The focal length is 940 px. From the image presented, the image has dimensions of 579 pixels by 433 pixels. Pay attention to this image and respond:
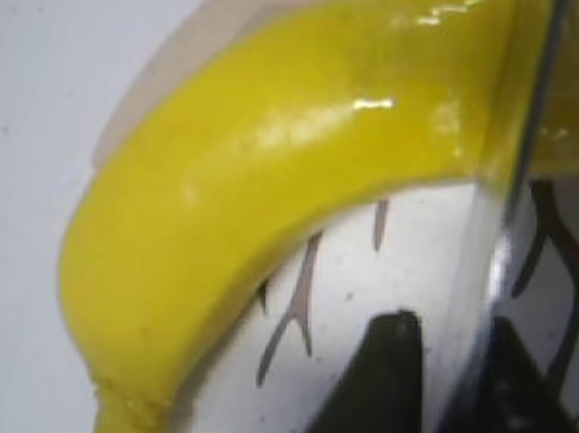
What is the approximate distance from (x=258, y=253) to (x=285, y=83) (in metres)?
0.025

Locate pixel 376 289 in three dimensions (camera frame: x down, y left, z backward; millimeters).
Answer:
(13, -15, -168)

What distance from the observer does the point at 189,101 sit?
0.147 metres

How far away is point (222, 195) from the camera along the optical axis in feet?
0.462

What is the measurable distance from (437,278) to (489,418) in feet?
0.235

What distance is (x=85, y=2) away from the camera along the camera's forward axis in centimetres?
18.1

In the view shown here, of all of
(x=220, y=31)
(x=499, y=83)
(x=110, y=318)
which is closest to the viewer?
(x=499, y=83)

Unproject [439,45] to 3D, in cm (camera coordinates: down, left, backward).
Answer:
(-2.5, -2.1, -13.3)

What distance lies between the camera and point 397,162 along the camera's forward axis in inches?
5.33

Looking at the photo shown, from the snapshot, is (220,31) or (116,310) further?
(220,31)

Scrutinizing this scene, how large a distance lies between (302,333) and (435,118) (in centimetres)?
5.7

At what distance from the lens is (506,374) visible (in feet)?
0.329

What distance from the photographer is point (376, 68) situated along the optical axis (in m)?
0.134

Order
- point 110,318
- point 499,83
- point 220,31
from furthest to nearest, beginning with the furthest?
point 220,31 > point 110,318 > point 499,83

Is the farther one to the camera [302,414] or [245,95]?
[302,414]

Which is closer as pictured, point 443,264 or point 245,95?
point 245,95

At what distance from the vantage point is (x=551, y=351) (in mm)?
160

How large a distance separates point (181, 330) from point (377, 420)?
6.0 cm

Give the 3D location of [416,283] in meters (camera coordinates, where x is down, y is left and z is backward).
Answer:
(0.012, -0.022, -0.166)

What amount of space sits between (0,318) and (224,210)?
2.77 inches

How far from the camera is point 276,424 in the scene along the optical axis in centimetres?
17.7

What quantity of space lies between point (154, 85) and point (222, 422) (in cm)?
6.3

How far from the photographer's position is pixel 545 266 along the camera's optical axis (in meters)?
0.159
